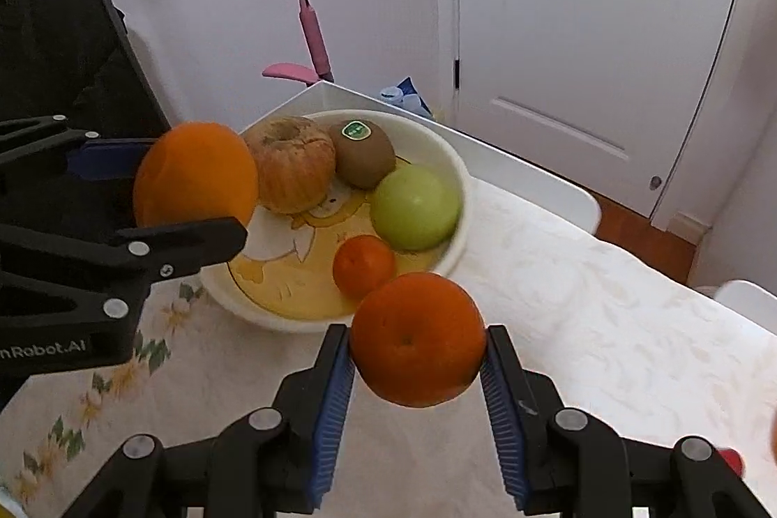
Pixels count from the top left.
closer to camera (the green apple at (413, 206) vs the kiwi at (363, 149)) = green apple
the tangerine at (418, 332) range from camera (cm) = 10
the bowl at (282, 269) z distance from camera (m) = 0.28
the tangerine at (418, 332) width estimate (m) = 0.04
